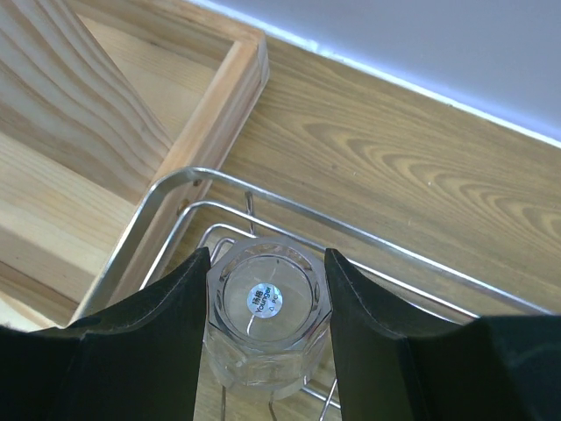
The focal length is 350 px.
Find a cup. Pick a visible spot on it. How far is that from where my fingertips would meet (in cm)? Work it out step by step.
Where the fingertips would meet: at (268, 257), depth ≈ 14.9 cm
Cup: at (266, 300), depth ≈ 13.3 cm
Ahead = object depth - fingertip depth = 13.3 - 14.9 = -1.6 cm
Right of the fingertips ≈ 0.0 cm
Down from the fingertips ≈ 1.4 cm
Distance = sqrt(ahead^2 + right^2 + down^2) = sqrt((-1.6)^2 + 0.0^2 + 1.4^2) = 2.1 cm
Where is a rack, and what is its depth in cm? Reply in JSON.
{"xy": [186, 174], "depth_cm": 14.6}
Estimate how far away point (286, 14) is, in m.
0.28
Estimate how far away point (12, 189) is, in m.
0.26
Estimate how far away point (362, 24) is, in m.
0.25
